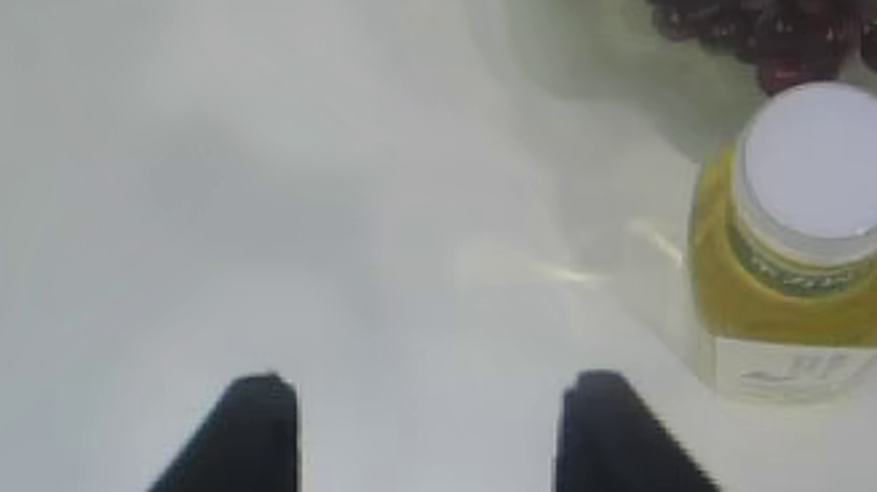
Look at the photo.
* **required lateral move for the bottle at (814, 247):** Right
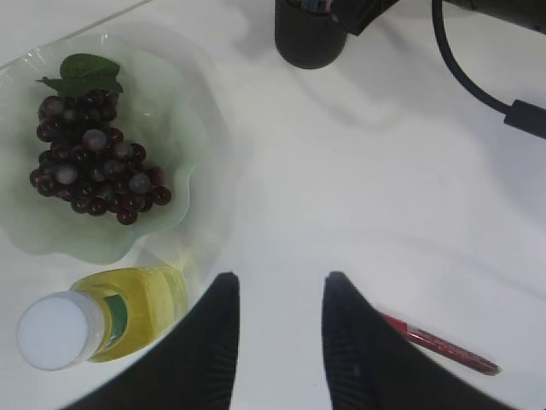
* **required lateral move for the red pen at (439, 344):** Right
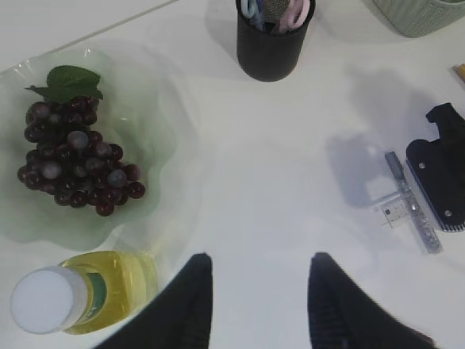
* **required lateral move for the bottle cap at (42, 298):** Left
